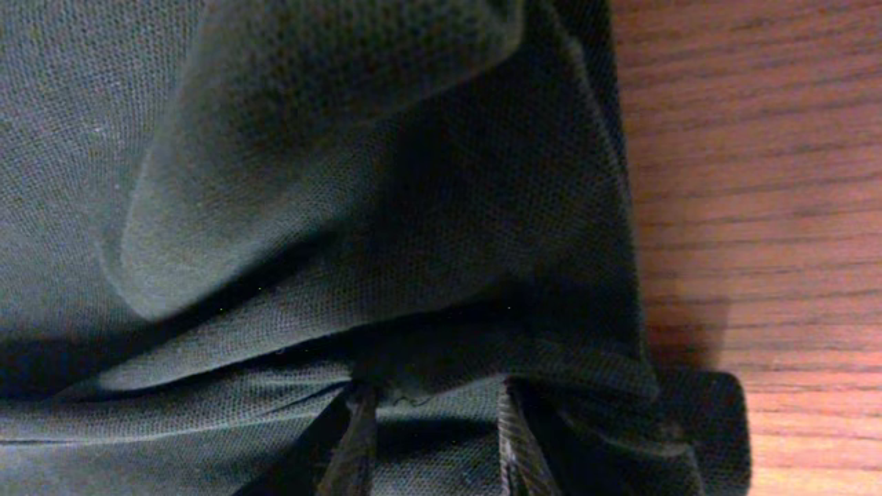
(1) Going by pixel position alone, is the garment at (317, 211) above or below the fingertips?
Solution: Above
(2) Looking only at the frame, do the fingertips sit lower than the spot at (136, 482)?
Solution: No
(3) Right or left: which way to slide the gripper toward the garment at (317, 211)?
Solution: Left
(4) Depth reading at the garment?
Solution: 7.8 cm
